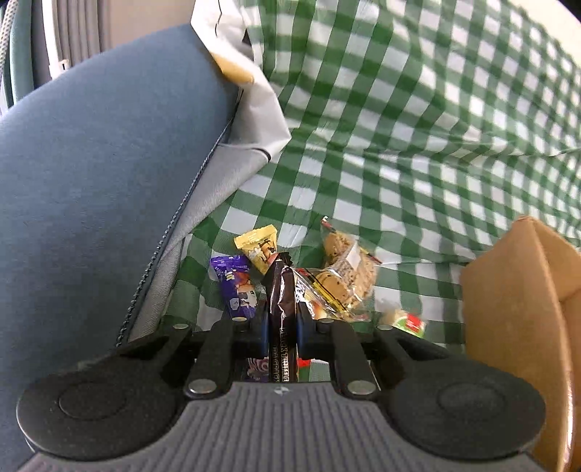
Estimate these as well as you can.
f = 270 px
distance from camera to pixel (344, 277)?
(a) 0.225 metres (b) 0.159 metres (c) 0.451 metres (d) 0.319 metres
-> a
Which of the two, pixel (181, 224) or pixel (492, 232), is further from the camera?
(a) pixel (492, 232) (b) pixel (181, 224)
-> a
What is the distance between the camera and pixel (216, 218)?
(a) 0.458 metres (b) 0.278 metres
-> b
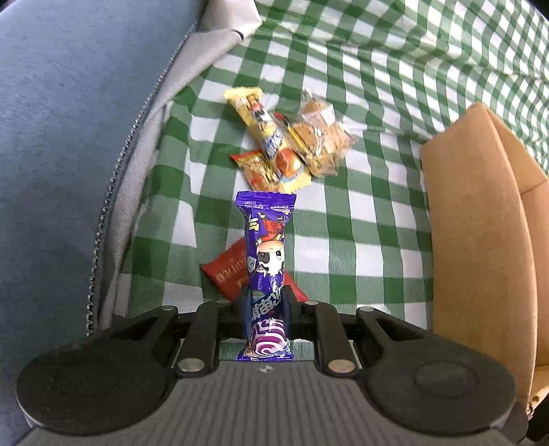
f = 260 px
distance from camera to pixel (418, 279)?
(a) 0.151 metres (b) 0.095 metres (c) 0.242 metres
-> c
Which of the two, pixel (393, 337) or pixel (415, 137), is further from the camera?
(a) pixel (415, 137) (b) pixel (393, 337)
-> a
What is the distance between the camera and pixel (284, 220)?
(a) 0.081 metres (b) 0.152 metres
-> b
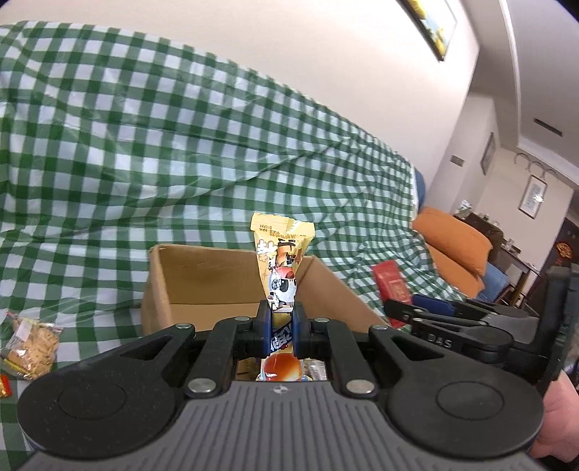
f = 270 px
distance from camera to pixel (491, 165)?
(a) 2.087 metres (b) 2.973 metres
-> b
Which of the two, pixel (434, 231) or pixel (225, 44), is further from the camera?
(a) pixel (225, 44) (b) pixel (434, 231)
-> b
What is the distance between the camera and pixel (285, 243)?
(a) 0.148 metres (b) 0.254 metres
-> a
